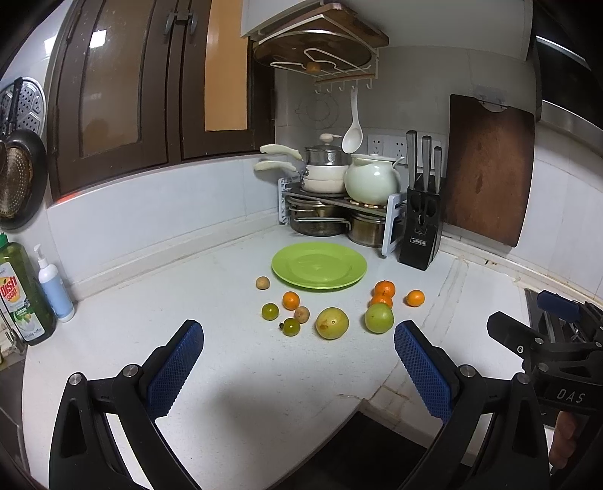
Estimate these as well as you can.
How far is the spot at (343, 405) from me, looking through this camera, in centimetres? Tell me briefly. The camera is separated from the spot at (343, 405) by 24.0 cm.
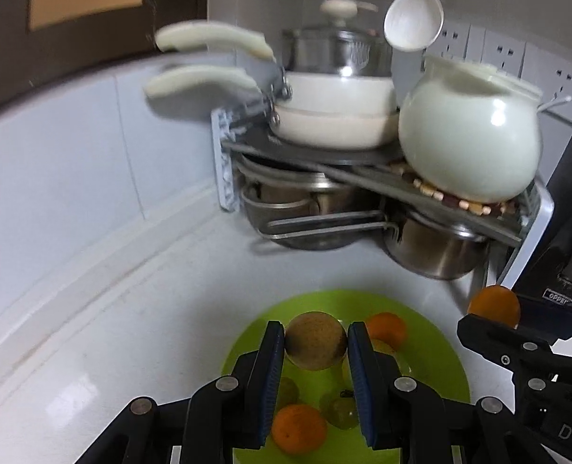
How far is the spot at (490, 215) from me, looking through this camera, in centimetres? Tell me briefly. The camera is separated from the spot at (490, 215) by 23.0 cm.
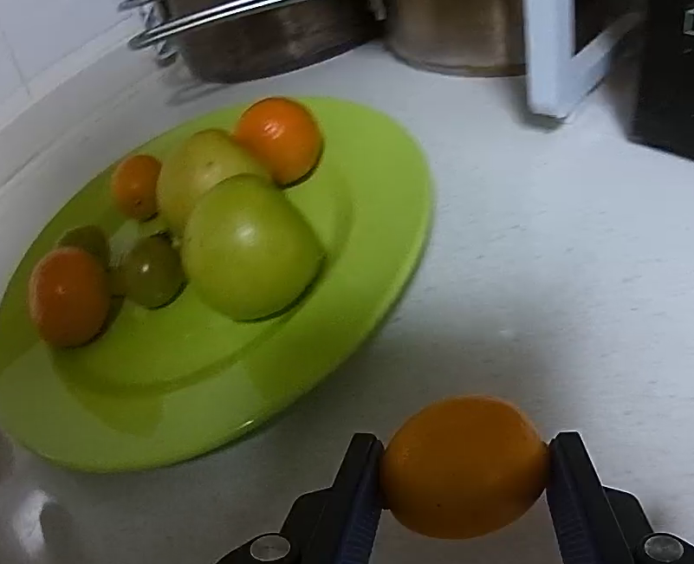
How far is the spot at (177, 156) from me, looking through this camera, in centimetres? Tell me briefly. The camera is separated from the spot at (177, 156) by 21.6 cm.
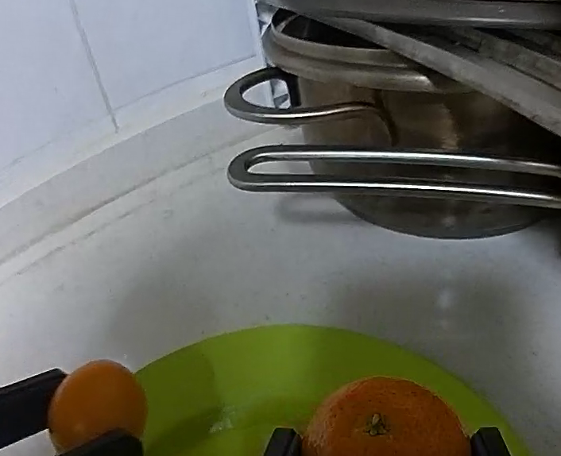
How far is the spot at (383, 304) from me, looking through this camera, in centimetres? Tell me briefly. The camera is separated from the spot at (383, 304) by 24.3 cm.
